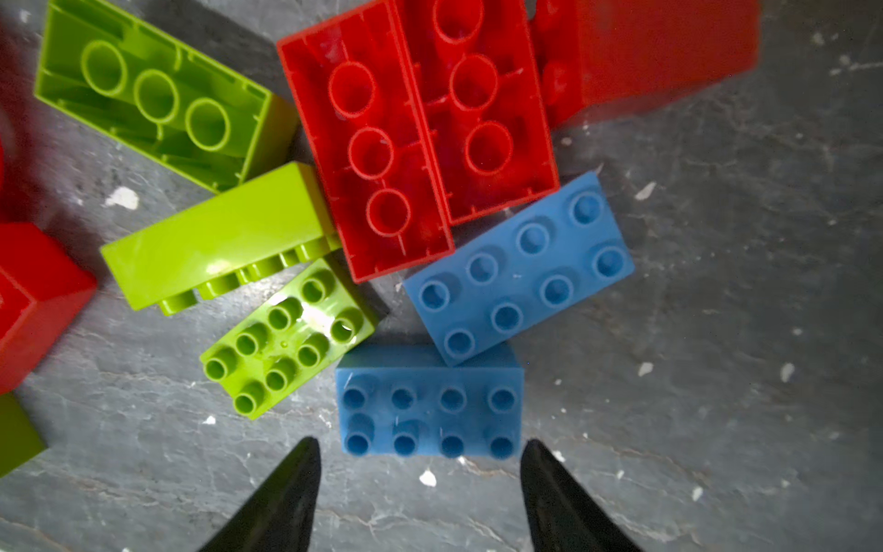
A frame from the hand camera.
Relative to the camera, the loose blue brick at column 428, row 401 sits at a depth of 10.4 cm.
Lining my fingers up with the loose blue brick at column 428, row 401 takes a sideways move of 0.3 cm to the right.
The TCP, moving up or down in the tool frame to center on the loose blue brick at column 428, row 401, needs to go 0.5 cm up.
